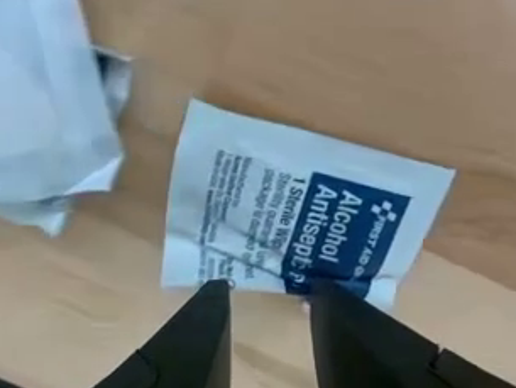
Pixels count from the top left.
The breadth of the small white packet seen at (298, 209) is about 51 millimetres.
